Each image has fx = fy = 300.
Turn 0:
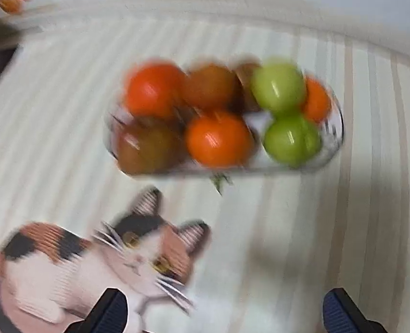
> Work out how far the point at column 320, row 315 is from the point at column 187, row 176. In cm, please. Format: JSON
{"result_cm": 20}
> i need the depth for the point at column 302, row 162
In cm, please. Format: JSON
{"result_cm": 28}
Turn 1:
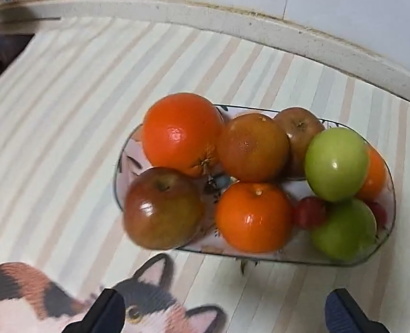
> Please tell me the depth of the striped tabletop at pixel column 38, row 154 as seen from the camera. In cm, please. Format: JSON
{"result_cm": 33}
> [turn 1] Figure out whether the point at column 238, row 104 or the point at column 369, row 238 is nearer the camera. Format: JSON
{"result": "point at column 369, row 238"}
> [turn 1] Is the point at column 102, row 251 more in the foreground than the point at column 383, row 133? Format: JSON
{"result": true}
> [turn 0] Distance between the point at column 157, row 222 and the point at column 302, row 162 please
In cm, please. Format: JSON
{"result_cm": 16}
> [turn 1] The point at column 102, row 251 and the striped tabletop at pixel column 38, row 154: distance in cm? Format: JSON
{"result_cm": 16}
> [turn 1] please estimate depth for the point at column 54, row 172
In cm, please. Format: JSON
{"result_cm": 31}
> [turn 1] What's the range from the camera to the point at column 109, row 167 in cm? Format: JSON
{"result_cm": 31}
